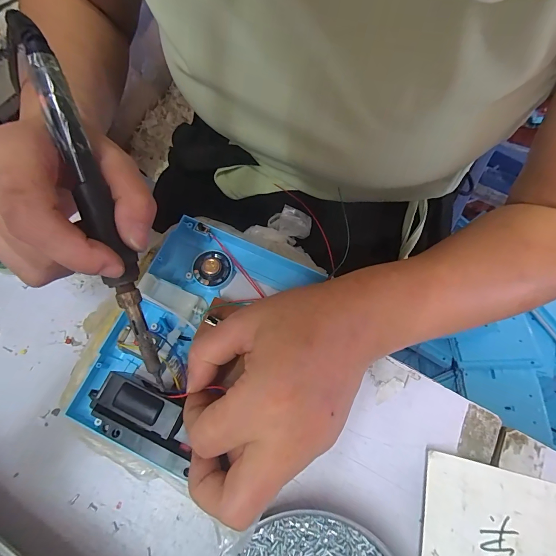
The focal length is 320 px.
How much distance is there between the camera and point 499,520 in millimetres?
222

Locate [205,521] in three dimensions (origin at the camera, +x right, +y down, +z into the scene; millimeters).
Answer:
(-51, 171, 215)

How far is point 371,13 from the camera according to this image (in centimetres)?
17.1

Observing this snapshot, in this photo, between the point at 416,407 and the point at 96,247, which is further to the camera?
the point at 416,407

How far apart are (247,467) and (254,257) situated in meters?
0.150

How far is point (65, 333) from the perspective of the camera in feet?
0.838

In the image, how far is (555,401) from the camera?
2.135ft

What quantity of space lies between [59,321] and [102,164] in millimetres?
161

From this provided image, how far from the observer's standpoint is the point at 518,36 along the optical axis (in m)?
0.154

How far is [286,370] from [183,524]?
161mm

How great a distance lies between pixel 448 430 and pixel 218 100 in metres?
0.302

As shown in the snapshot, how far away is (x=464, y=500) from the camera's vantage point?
0.737ft

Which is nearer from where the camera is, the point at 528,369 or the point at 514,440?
the point at 514,440

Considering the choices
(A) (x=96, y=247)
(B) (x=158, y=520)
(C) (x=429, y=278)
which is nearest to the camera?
(A) (x=96, y=247)

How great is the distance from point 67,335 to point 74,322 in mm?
12

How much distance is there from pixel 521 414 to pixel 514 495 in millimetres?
448

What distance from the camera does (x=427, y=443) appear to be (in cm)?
24.6

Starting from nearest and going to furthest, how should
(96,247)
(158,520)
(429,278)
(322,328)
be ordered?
(96,247) → (322,328) → (429,278) → (158,520)

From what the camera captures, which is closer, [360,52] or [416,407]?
[360,52]

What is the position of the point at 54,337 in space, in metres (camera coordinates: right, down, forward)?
(-0.186, 0.050, 0.253)

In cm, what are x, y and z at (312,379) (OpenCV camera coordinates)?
(1.6, 4.9, 15.2)

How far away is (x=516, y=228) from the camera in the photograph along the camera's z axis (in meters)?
0.227

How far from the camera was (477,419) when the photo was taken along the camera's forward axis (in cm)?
25.5
